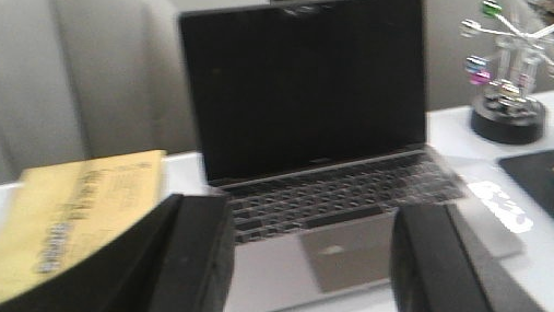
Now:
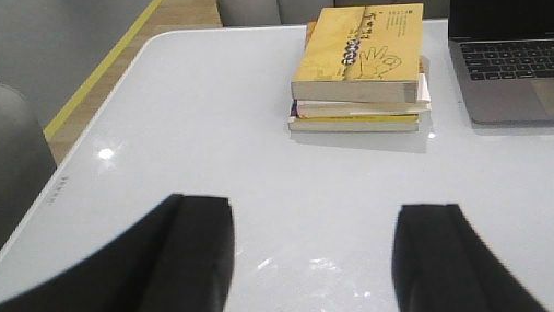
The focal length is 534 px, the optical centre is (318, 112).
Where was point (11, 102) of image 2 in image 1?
out of view
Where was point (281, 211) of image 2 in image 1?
out of view
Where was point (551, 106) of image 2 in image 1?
[321, 274]
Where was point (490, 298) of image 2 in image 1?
on the gripper
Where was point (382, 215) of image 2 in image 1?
out of view
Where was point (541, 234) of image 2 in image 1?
out of view
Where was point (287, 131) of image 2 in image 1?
out of view
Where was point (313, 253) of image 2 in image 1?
out of view
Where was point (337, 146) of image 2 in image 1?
out of view
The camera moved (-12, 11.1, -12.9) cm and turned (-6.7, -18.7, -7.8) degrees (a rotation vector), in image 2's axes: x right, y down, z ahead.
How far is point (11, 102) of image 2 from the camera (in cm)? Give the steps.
In image 1: out of view, so can't triangulate
Depth by eye ~ 75.0 cm
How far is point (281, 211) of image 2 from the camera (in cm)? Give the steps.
In image 1: out of view, so can't triangulate
Depth by eye ~ 53.2 cm
